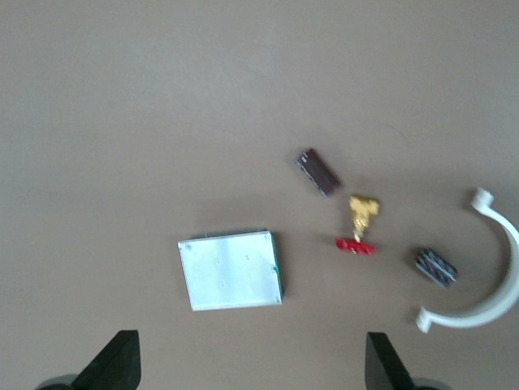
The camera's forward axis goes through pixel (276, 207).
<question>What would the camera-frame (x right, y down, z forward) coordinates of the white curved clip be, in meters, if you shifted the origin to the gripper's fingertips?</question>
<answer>(0.290, 0.067, 0.328)</answer>
